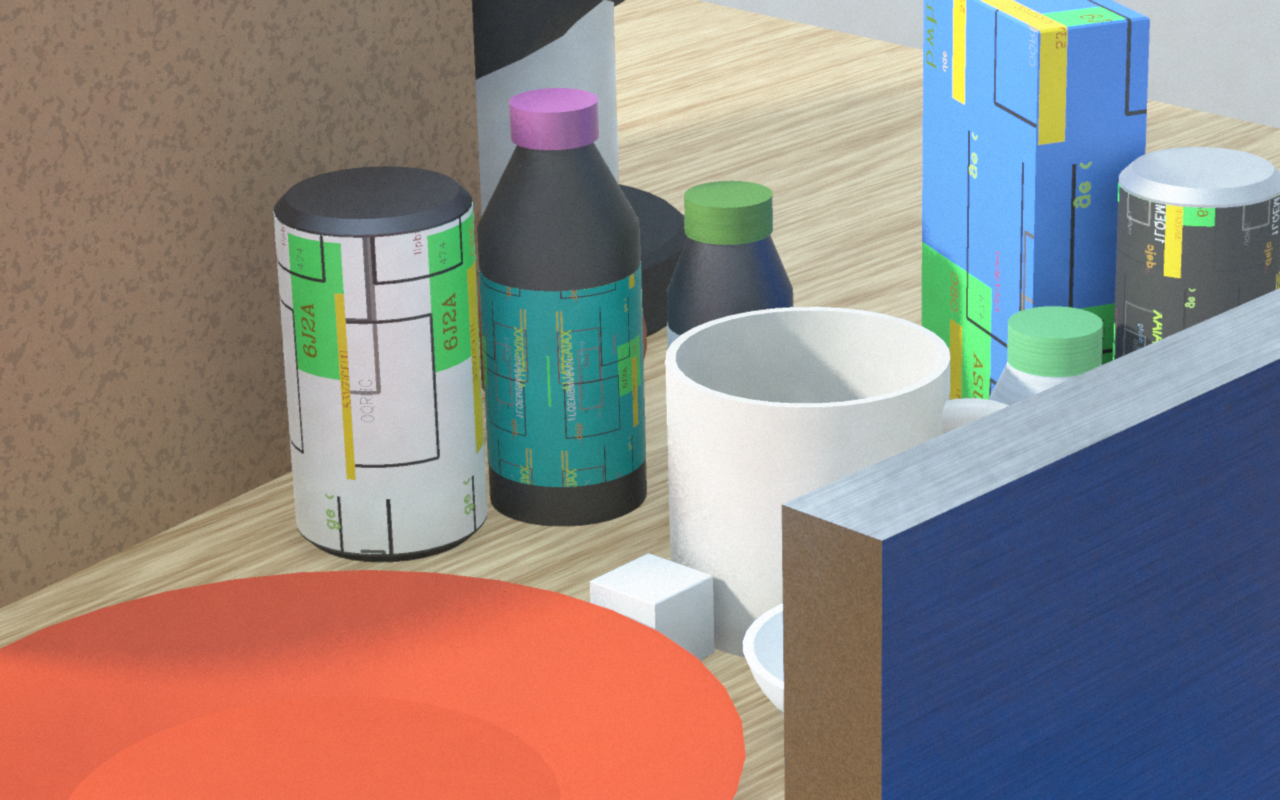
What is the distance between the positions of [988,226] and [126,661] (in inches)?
12.62

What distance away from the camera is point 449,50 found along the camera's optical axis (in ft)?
3.821

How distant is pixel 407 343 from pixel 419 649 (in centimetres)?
11.2

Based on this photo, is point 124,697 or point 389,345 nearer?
point 124,697

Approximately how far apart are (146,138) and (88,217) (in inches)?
1.37

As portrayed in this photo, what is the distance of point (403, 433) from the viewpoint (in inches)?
41.08

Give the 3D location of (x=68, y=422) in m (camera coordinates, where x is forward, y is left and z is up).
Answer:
(1.045, 0.190, -0.007)

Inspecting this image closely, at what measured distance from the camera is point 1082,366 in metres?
0.995

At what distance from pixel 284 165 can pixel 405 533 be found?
144 millimetres

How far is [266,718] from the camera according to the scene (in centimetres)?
95.0

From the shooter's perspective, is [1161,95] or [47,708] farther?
[1161,95]

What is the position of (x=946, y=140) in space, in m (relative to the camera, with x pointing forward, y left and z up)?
(1.077, -0.105, 0.089)

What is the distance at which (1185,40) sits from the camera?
3507 mm

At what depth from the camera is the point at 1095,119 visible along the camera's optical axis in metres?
1.018

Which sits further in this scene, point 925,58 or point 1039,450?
point 925,58

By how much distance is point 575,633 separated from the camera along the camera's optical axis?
0.966 meters

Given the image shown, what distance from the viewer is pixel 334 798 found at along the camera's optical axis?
902mm
